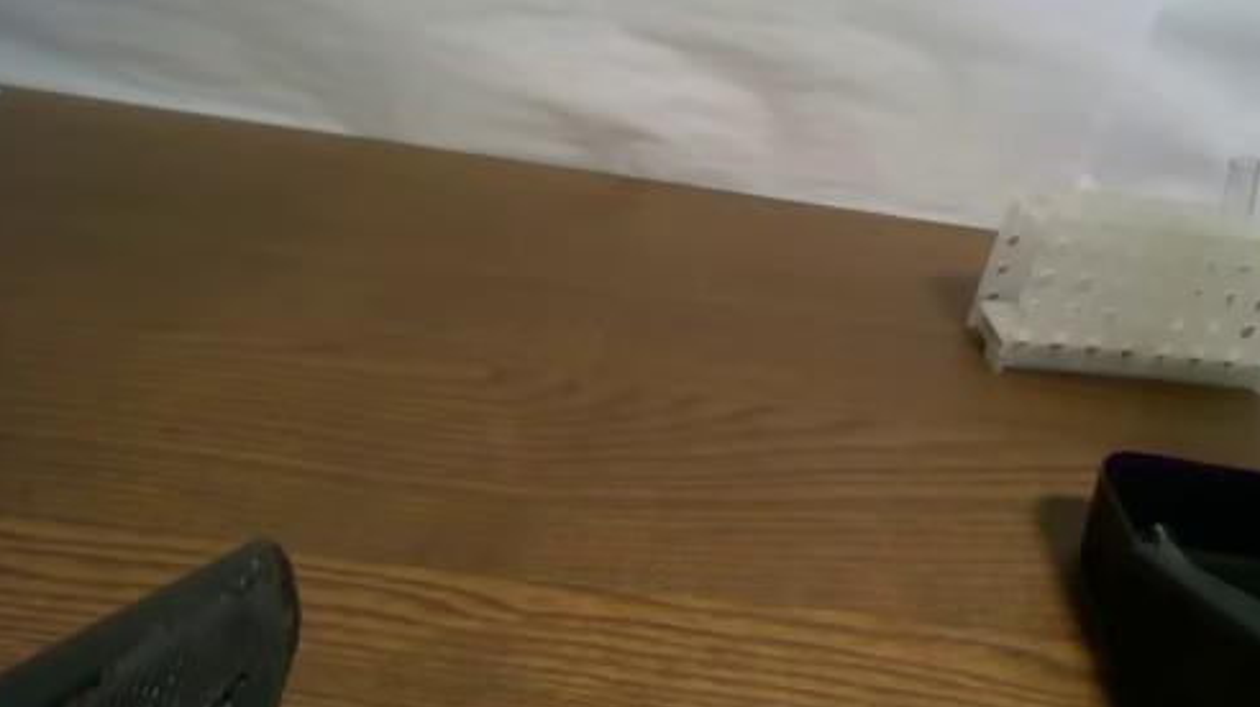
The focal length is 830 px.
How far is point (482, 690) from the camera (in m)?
0.27
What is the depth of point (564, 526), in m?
0.33
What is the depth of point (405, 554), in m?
0.31
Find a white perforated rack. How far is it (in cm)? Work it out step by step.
Pixel: (1135, 288)
Endpoints: (1145, 375), (1160, 202)
Apparent size = sqrt((1160 - 1145)**2 + (375 - 202)**2) = 174 px
Real size ~ 10.1 cm
Depth = focal length * real size / apparent size = 830 * 10.1 / 174 = 48.2 cm
